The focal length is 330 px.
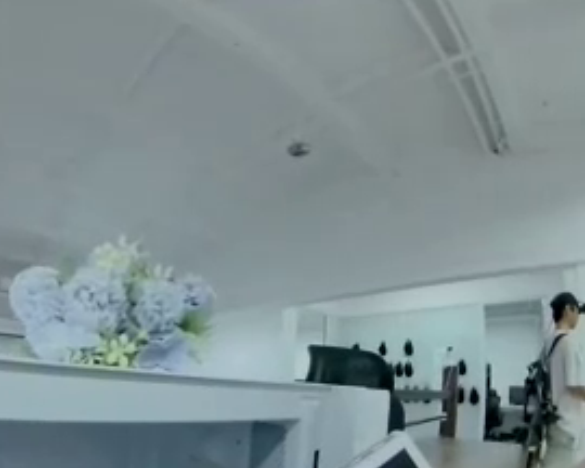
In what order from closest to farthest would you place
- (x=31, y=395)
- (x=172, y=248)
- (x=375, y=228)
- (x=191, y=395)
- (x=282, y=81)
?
(x=31, y=395)
(x=191, y=395)
(x=282, y=81)
(x=375, y=228)
(x=172, y=248)

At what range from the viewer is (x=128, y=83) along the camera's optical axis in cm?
301.5

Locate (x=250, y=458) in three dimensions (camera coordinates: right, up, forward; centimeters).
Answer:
(-3.4, -21.6, 26.7)

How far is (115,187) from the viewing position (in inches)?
167.43

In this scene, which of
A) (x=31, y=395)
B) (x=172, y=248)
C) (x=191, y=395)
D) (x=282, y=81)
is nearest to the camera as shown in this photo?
(x=31, y=395)

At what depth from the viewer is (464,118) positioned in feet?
11.394

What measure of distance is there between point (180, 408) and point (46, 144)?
172.27 inches

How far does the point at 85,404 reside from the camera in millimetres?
128

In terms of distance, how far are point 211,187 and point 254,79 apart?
174.4 centimetres

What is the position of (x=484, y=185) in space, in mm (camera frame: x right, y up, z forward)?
(2037, 609, 3565)

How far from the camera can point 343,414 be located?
29.3 centimetres

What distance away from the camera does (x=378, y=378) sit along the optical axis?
3.266ft

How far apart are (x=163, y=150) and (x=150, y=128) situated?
1.205 ft

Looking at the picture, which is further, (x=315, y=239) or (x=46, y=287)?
(x=315, y=239)

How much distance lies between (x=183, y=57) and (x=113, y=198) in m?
2.418

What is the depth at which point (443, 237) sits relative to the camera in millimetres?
3695

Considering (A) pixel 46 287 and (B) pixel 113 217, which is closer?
(A) pixel 46 287

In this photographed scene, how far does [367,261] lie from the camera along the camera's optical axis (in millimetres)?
4214

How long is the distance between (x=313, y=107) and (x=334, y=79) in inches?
15.09

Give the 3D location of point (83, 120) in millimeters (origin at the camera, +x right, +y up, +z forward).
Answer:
(-2148, 1387, 3237)

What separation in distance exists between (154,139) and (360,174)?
8.135 ft

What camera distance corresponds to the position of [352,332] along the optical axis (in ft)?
19.939

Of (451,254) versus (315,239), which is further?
(315,239)
